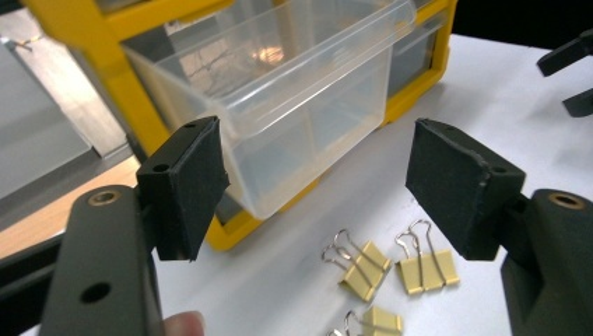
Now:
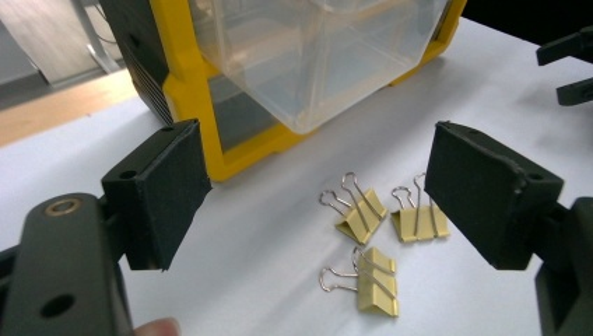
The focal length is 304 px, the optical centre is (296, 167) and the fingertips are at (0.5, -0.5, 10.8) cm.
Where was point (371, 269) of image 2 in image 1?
[372, 332]
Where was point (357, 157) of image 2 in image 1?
[358, 205]
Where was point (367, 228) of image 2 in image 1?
[369, 284]
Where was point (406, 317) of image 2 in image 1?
out of view
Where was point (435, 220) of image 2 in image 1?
[441, 267]
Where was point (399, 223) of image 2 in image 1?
[402, 274]
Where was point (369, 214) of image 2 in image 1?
[371, 269]
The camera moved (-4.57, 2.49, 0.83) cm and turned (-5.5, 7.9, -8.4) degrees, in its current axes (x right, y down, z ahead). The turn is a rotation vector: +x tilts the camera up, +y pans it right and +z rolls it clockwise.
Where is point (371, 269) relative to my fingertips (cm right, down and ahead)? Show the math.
In image 1: (372, 332)
Lens distortion: small
Corrected for the turn = (372, 332) rotated by (5.5, -7.9, 8.4) degrees = (305, 299)
Parallax in x = 305 - 371 = -66 px
Pixels from centre = 305 - 296 = 9 px
Depth = (focal length * move right - pixels from centre * move ahead) / parallax = (304 * (-4.57) - 9 * 0.83) / (-66) = (-1389.28 - 7.47) / (-66) = -1396.75 / (-66) = 21.2 cm
Right of the camera = (x - centre x) * depth / focal length = (371 - 296) * 21.2 / 304 = 5.2 cm
Down from the camera = (y - centre y) * depth / focal length = (269 - 167) * 21.2 / 304 = 7.1 cm
From the fingertips = (right, down, depth) - fingertips = (5.2, 7.1, 21.2) - (0.5, -0.5, 10.8) = (4.7, 7.6, 10.4) cm
Would closing now pinch that exact spot? no
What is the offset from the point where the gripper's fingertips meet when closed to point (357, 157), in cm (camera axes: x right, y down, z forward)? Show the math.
In image 1: (358, 205)
Lens distortion: small
Corrected for the turn = (358, 205) rotated by (5.5, -7.9, 8.4) degrees = (311, 181)
Parallax in x = 311 - 357 = -46 px
Pixels from centre = 311 - 296 = 15 px
Depth = (focal length * move right - pixels from centre * move ahead) / parallax = (304 * (-4.57) - 15 * 0.83) / (-46) = (-1389.28 - 12.45) / (-46) = -1401.73 / (-46) = 30.5 cm
Right of the camera = (x - centre x) * depth / focal length = (357 - 296) * 30.5 / 304 = 6.1 cm
Down from the camera = (y - centre y) * depth / focal length = (157 - 167) * 30.5 / 304 = -1.0 cm
From the fingertips = (right, down, depth) - fingertips = (6.1, -1.0, 30.5) - (0.5, -0.5, 10.8) = (5.6, -0.5, 19.7) cm
Would closing now pinch that exact spot? no
